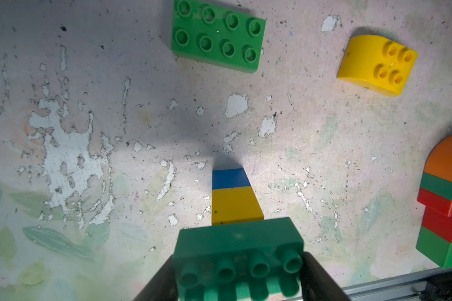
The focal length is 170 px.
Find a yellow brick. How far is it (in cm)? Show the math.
Location: (378, 62)
Endpoints: (345, 52), (409, 75)
Apparent size = sqrt((409 - 345)^2 + (75 - 52)^2) = 68 px
Real size ≈ 5.8 cm
Depth = focal length * real size / apparent size = 170 * 5.8 / 68 = 14.5 cm
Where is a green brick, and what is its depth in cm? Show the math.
Location: (217, 36)
Endpoints: (172, 24), (261, 45)
Apparent size = sqrt((261 - 172)^2 + (45 - 24)^2) = 91 px
Real size ≈ 6.3 cm
Depth = focal length * real size / apparent size = 170 * 6.3 / 91 = 11.8 cm
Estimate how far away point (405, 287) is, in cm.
26.9
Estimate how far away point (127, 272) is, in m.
0.19
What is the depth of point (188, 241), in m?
0.08
